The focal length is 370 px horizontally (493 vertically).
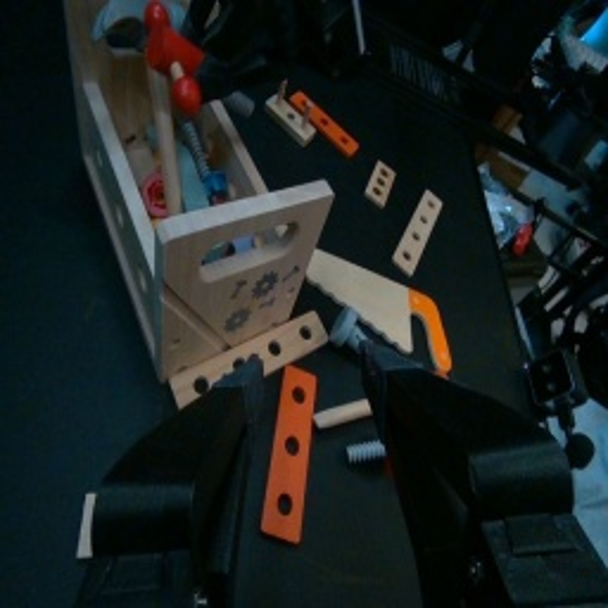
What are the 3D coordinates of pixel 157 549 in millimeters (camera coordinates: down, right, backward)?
(33, -26, -66)

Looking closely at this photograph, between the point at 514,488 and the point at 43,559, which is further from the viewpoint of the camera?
the point at 43,559

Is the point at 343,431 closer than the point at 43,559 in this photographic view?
No

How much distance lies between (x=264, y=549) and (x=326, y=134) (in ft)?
1.213

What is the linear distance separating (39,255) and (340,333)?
247 millimetres

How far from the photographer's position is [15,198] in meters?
0.302

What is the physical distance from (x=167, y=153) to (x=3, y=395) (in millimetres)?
163

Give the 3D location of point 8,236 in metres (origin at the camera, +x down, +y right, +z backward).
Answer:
(-0.041, -0.231, -0.286)

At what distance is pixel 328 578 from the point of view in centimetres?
25.7

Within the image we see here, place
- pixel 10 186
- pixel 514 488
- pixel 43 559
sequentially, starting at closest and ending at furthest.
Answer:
pixel 514 488, pixel 43 559, pixel 10 186

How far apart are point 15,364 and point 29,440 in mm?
44

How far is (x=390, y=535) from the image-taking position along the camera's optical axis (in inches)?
11.22

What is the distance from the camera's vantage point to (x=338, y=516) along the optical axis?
0.910ft

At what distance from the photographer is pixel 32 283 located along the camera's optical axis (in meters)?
0.277

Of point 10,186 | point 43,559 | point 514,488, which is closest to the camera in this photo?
point 514,488

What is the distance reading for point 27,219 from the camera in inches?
11.71

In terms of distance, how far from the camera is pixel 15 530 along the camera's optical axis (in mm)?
214

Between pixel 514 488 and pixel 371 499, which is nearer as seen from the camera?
pixel 514 488

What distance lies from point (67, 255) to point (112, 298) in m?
0.046

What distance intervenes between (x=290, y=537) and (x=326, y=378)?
4.08 inches

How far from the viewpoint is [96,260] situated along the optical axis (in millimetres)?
302

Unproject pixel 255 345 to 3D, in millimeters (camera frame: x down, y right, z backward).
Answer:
(24, -41, -308)

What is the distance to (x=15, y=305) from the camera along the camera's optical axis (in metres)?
0.267
